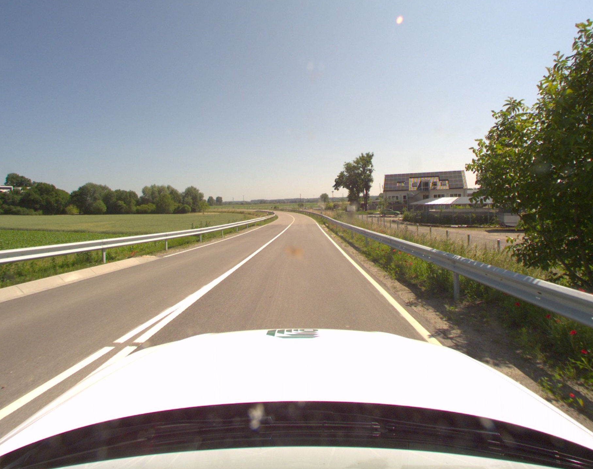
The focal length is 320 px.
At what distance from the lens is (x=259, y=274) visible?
7.79 metres

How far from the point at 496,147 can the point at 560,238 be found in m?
2.22

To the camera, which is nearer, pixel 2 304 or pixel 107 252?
pixel 2 304

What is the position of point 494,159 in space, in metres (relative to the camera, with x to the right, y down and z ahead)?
(3.97, -1.50, 6.41)

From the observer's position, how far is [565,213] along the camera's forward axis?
6156 millimetres

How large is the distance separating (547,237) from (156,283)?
804 cm

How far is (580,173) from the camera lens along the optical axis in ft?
15.6

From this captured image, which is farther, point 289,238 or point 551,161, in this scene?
point 289,238

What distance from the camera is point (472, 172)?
6.65m

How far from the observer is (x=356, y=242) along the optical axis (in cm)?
1528

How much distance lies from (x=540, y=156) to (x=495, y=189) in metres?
1.50

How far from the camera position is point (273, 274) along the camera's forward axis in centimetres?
769

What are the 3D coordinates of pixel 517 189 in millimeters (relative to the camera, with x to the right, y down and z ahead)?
(4145, -851, 6045)

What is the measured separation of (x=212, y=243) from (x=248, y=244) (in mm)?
2811

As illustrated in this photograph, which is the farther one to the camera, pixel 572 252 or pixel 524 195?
pixel 524 195

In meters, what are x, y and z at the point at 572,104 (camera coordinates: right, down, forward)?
(4.26, -2.00, 4.88)

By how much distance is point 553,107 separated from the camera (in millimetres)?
4592

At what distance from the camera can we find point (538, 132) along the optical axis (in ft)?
16.2

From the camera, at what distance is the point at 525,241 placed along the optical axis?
7350 mm

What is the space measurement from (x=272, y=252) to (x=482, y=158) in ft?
23.9

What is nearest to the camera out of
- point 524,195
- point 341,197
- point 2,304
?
point 2,304

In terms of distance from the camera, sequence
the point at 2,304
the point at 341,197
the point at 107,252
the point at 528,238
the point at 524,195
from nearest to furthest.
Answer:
1. the point at 2,304
2. the point at 524,195
3. the point at 528,238
4. the point at 107,252
5. the point at 341,197

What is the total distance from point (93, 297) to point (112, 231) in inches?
2034
